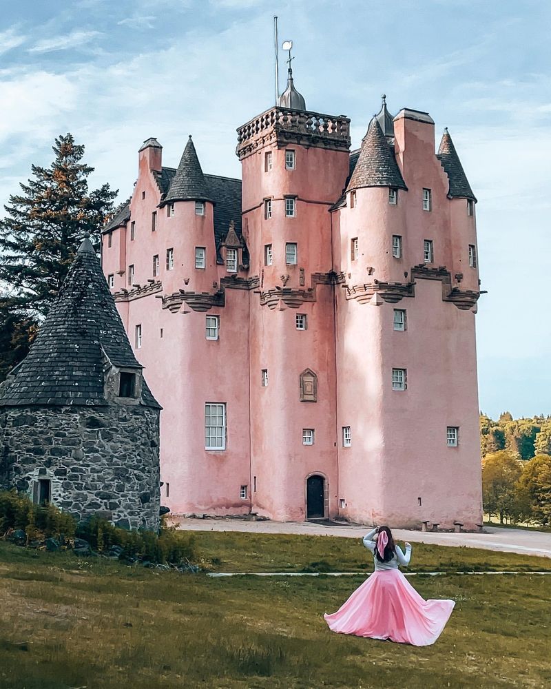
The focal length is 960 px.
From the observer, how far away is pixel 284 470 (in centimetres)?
4322

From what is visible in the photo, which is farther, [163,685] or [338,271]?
[338,271]

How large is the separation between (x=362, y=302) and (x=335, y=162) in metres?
7.53

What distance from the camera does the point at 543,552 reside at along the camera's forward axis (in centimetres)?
3241

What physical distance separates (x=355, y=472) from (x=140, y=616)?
29.0 meters

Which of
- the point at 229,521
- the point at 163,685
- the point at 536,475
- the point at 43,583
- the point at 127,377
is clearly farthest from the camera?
the point at 536,475

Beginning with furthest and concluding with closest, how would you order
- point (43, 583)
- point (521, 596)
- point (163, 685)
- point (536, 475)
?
point (536, 475) > point (521, 596) > point (43, 583) > point (163, 685)

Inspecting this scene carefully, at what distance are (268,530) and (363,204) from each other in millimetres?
15273

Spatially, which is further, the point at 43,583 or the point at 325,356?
the point at 325,356

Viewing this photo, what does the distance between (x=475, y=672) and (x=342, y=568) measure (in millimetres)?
11556

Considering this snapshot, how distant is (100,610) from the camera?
49.1 ft

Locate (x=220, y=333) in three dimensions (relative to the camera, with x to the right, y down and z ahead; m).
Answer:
(-2.60, -0.54, 45.78)

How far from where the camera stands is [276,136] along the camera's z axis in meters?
44.7

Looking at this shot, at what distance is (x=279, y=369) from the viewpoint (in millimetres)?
43812

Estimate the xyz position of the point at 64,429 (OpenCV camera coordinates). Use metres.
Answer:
(-5.39, 2.17, 24.58)

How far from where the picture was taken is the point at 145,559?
22422mm

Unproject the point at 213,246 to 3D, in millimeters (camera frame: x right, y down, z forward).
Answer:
(-2923, -4654, 45656)

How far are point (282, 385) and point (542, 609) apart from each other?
24.4 meters

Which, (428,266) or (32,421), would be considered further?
(428,266)

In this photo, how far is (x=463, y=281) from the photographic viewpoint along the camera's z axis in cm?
4525

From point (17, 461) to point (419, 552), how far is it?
41.1 ft

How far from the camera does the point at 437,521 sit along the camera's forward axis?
42.4 m

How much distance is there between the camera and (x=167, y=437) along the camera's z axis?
44.7m
